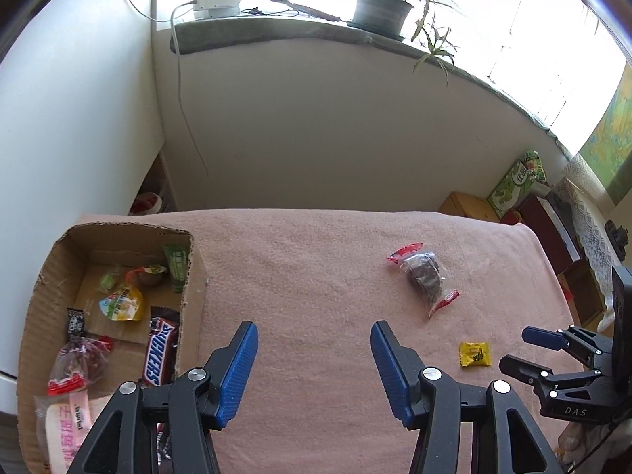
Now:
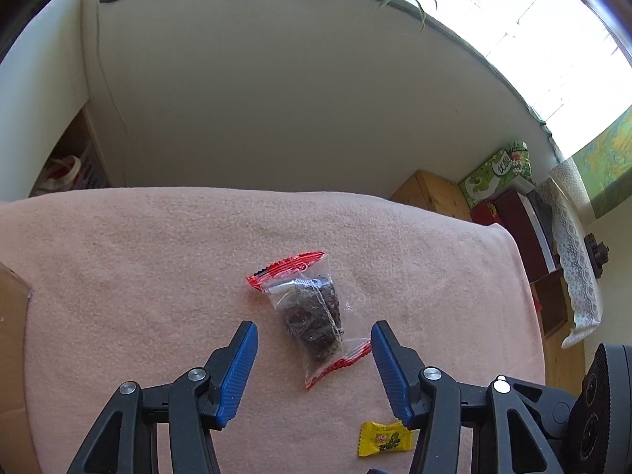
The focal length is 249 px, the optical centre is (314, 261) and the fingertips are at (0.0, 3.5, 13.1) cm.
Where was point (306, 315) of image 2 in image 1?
[424, 272]
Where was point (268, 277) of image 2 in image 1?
[400, 255]
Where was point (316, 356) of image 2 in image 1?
[430, 298]
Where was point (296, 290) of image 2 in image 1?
[417, 259]
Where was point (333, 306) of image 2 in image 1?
[437, 267]
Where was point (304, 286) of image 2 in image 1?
[422, 257]
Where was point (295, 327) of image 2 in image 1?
[419, 280]
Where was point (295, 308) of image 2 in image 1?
[419, 268]
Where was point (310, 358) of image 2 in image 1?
[427, 300]
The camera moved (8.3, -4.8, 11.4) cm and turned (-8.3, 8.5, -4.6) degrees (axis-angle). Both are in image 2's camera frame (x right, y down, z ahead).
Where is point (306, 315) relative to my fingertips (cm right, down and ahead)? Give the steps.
In image 1: (424, 272)
Lens distortion: too large to triangulate
Estimated depth: about 13.8 cm
Right of the camera = (x - centre x) * depth / focal length = (306 - 314) * 13.8 / 249 = -0.4 cm
Down from the camera = (y - centre y) * depth / focal length = (315 - 261) * 13.8 / 249 = 3.0 cm
From the fingertips = (right, down, depth) - fingertips = (-0.4, 3.0, 13.8) - (0.0, 3.5, 13.1) = (-0.4, -0.5, 0.7) cm
Would closing now pinch that exact spot? maybe
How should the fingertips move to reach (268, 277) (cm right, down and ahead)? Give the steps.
In image 1: (400, 255)
Lens distortion: small
Corrected for the turn = (400, 255) rotated by (8.3, -8.5, 4.6) degrees = (363, 225)
Parallax in x = 363 - 268 = 95 px
Pixels from centre = 363 - 314 = 49 px
Depth = (focal length * move right - pixels from centre * move ahead) / parallax = (249 * 8.3 - 49 * 11.4) / 95 = (2066.7 - 558.6) / 95 = 1508.1 / 95 = 15.9 cm
Right of the camera = (x - centre x) * depth / focal length = (268 - 314) * 15.9 / 249 = -2.9 cm
Down from the camera = (y - centre y) * depth / focal length = (277 - 261) * 15.9 / 249 = 1.0 cm
From the fingertips = (right, down, depth) - fingertips = (-2.9, 1.0, 15.9) - (0.0, 3.5, 13.1) = (-2.9, -2.5, 2.8) cm
Would closing now pinch that exact spot? no
